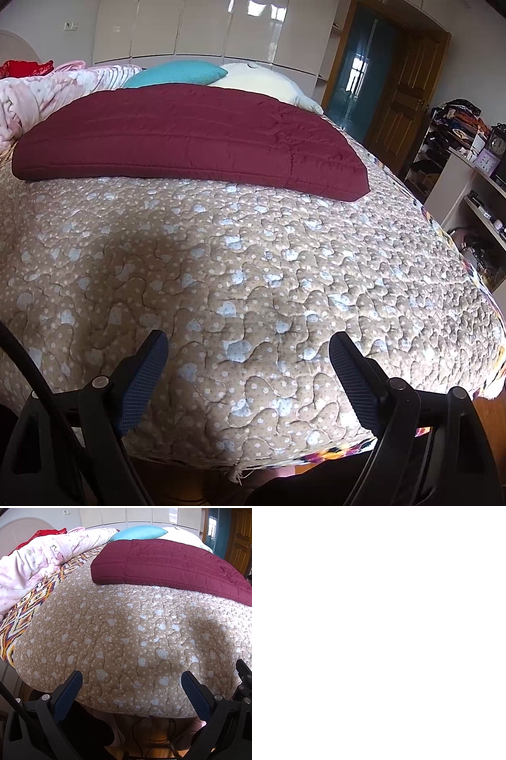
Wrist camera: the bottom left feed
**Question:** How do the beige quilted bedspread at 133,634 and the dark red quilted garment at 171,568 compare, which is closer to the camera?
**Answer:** The beige quilted bedspread

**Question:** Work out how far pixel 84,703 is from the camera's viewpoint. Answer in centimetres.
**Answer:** 15 centimetres

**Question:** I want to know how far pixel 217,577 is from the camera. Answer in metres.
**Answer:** 0.21 metres

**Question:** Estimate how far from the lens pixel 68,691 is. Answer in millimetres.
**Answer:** 76 millimetres

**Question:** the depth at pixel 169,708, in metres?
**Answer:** 0.13 metres

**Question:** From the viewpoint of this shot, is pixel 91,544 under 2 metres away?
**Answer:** Yes

